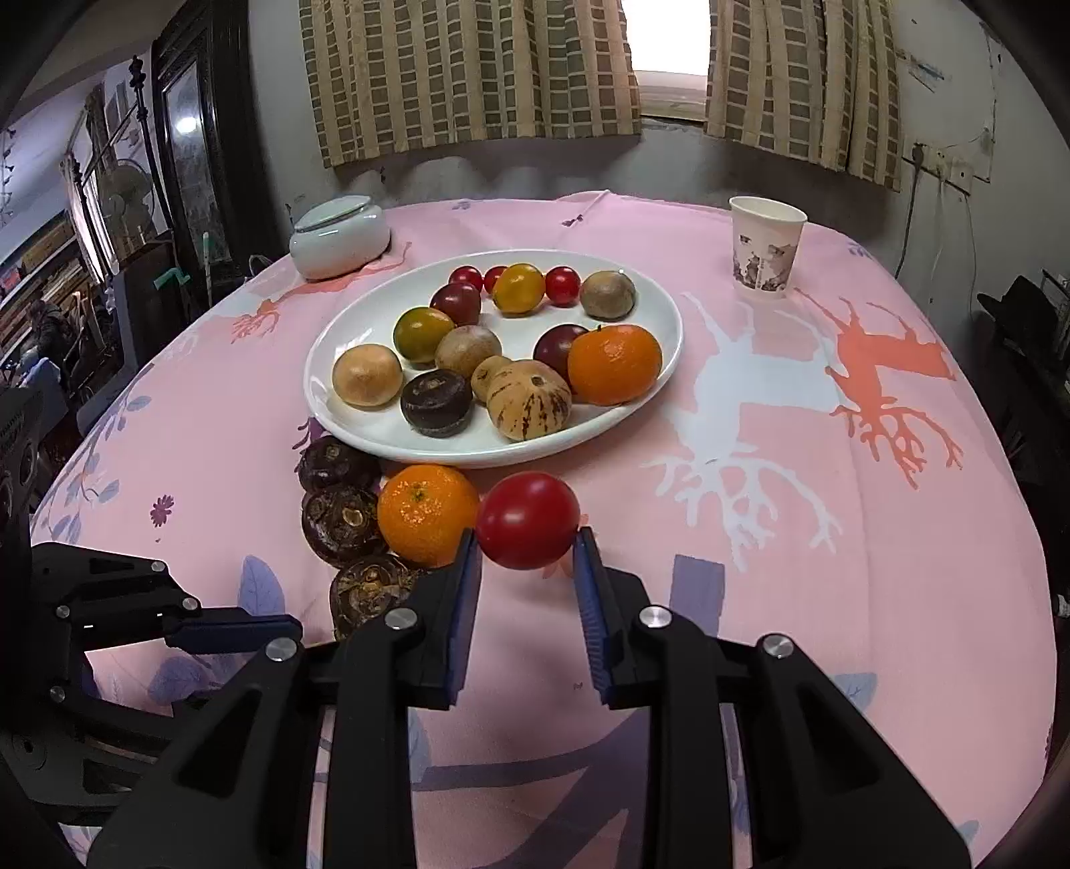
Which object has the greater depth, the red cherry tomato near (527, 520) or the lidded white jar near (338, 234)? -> the lidded white jar
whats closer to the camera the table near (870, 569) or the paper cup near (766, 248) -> the table
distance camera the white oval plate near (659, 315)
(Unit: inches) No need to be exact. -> 10 in
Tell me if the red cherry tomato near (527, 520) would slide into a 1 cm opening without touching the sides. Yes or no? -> no
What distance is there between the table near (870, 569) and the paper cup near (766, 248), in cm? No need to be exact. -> 26 cm
